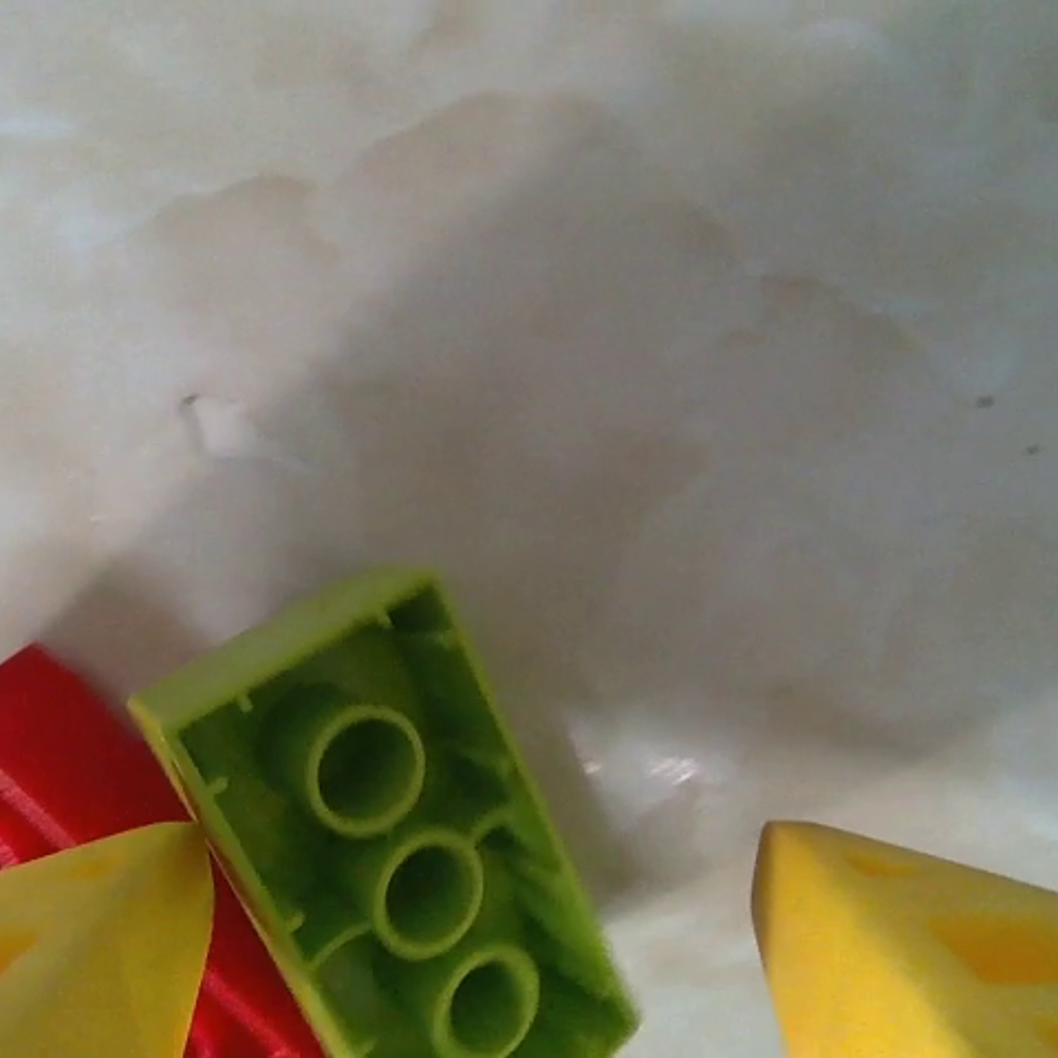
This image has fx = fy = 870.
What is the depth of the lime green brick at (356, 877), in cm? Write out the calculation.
True size ≈ 3.3 cm
Edges: (261, 925), (533, 789)
Size in the image = √((533 − 261)² + (925 − 789)²) = 304 px
Distance from the camera = focal length × true size ÷ size in the image = 870 × 3.3 ÷ 304 = 9.4 cm
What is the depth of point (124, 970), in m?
0.07
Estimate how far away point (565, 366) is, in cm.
10.1
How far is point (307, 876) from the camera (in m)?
0.10
